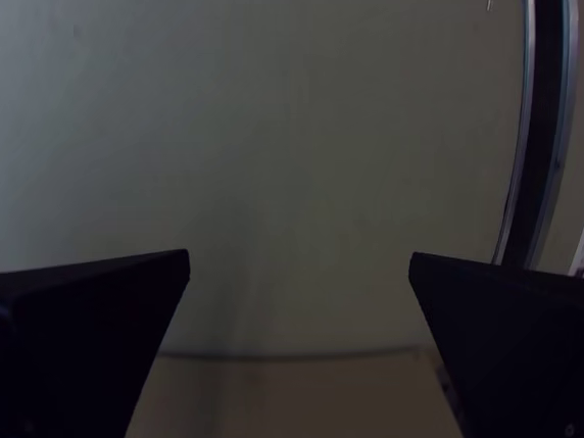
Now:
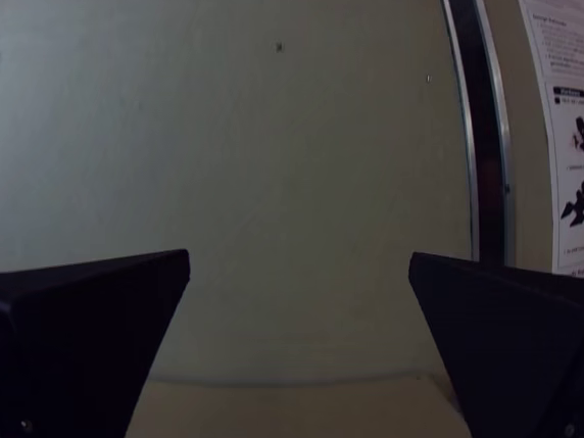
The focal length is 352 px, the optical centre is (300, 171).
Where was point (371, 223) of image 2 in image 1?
[391, 193]
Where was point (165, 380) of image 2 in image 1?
hidden
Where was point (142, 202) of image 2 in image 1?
[95, 160]
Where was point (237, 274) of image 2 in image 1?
[219, 247]
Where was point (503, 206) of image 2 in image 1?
[546, 184]
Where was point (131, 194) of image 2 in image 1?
[80, 150]
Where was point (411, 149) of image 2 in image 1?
[456, 101]
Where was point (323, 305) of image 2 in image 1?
[322, 283]
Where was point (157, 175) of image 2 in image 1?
[109, 124]
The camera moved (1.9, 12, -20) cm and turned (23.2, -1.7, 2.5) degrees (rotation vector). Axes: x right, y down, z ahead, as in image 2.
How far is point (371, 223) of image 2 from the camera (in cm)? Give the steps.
In image 1: (391, 193)
Lens distortion: small
Corrected for the turn = (391, 193) rotated by (-23.2, 1.7, -2.5) degrees = (418, 344)
Parallax in y = 344 − 223 = 121 px
Pixels from centre = 344 − 171 = 173 px
Depth = (focal length × move down − pixels from centre × move ahead) / parallax = (352 × 12 − 173 × (-20)) / 121 = (4224 − (-3460)) / 121 = 7684 / 121 = 63.5 cm
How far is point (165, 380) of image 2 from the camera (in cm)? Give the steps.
In image 1: hidden, so can't triangulate
Depth by eye ≈ 58.9 cm
